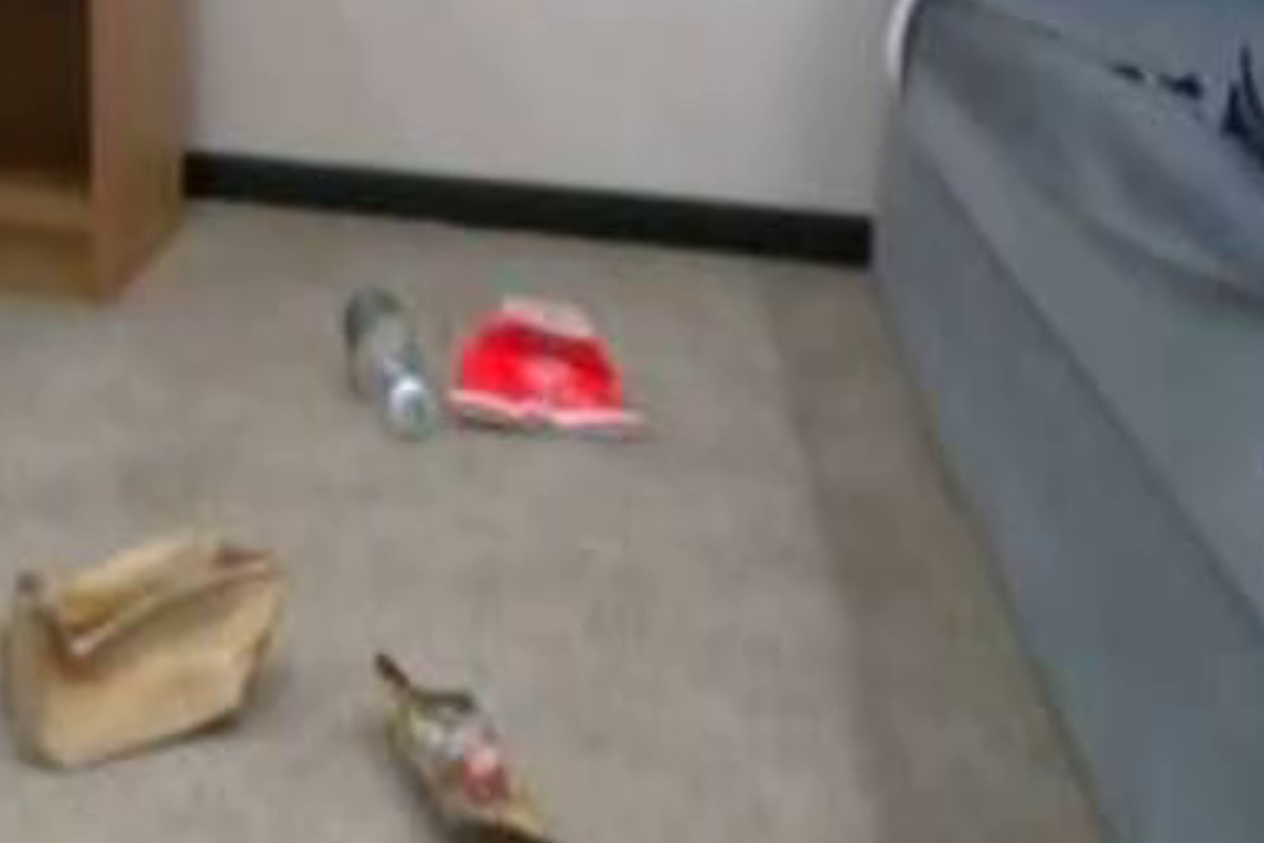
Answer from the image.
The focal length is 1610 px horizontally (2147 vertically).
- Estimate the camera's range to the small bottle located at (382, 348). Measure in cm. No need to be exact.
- Estimated at 141 cm.
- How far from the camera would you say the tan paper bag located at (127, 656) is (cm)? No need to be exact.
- The tan paper bag located at (127, 656) sits about 94 cm away.
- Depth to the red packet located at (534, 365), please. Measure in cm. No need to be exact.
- 142 cm, roughly.
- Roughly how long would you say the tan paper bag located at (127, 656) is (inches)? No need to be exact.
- 7 in.
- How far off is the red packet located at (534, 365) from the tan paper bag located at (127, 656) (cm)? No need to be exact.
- Best guess: 57 cm.
